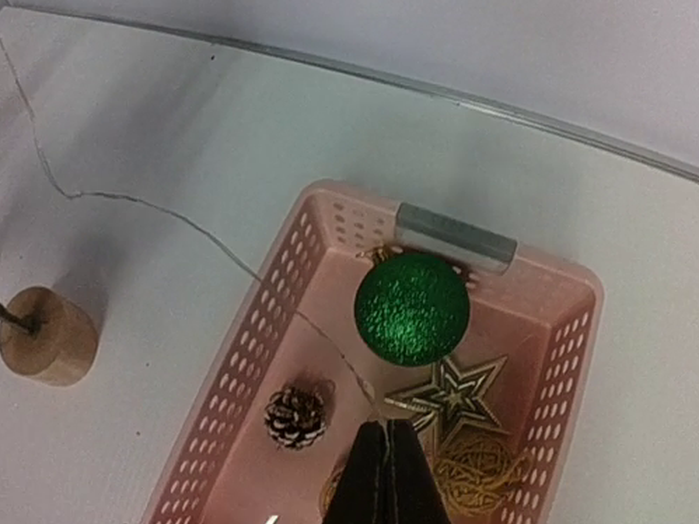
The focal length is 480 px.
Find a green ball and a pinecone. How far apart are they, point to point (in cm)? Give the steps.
Green ball: pixel (411, 301), depth ≈ 29.2 cm
Pinecone: pixel (296, 412), depth ≈ 28.2 cm
Offset across the image ≈ 10.3 cm
Depth offset = 29.2 - 28.2 = 1.0 cm
Total distance = sqrt(offset across the image^2 + depth offset^2) = sqrt(10.3^2 + 1.0^2) = 10.3 cm
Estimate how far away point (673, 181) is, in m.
0.43
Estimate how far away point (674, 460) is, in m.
0.30
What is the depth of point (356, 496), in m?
0.07
